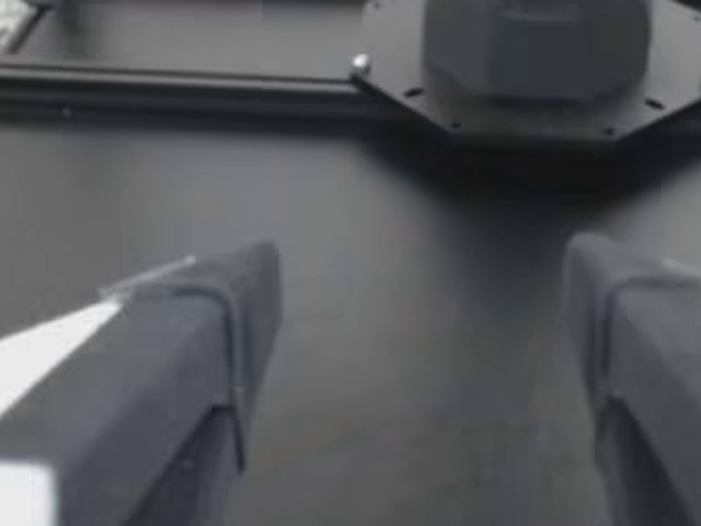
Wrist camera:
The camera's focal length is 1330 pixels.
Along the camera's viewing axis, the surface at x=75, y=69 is 75 cm out.
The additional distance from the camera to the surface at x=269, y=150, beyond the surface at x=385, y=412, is 17 cm.
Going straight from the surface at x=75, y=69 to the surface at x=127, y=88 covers 3 cm.
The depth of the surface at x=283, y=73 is 77 cm.
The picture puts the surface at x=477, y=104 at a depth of 68 cm.
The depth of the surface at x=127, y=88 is 74 cm.
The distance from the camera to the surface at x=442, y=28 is 70 cm.
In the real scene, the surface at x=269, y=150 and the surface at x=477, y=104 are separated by 11 cm, point to point.
